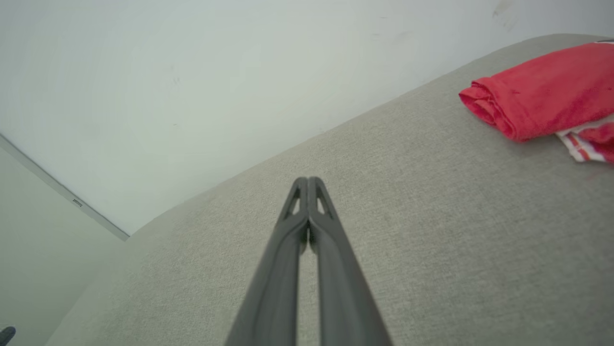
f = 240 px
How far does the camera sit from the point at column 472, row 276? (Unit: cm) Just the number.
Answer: 15.8
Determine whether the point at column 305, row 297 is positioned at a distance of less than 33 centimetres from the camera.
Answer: yes
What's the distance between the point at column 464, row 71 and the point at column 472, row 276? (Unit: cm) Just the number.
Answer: 35.8
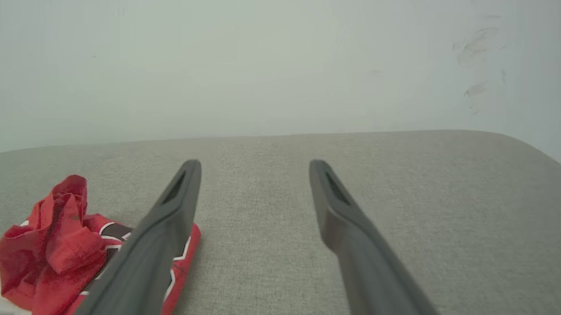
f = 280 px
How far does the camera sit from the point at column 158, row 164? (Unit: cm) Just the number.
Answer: 41.3
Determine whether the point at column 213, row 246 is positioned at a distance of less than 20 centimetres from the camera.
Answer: no
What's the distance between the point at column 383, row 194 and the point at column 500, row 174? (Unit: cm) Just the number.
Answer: 15.9
